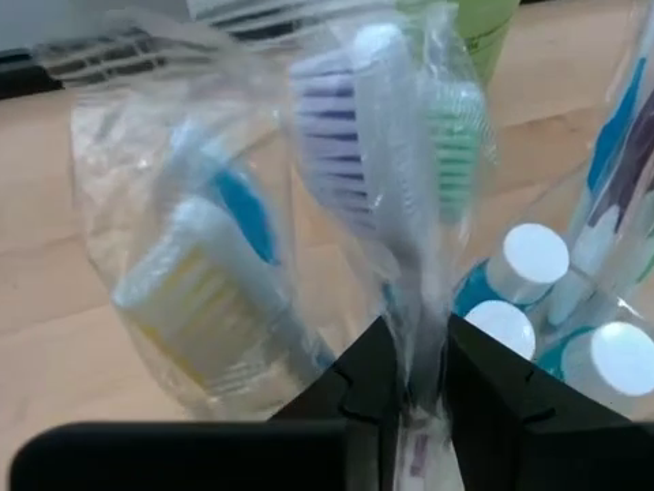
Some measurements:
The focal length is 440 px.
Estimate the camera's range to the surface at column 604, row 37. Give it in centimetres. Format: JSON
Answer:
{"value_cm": 32.1}
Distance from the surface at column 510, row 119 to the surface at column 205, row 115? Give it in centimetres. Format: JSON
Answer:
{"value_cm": 20.1}
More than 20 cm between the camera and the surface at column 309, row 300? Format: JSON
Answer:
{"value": true}
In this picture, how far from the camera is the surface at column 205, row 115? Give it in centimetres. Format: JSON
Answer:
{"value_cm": 29.4}
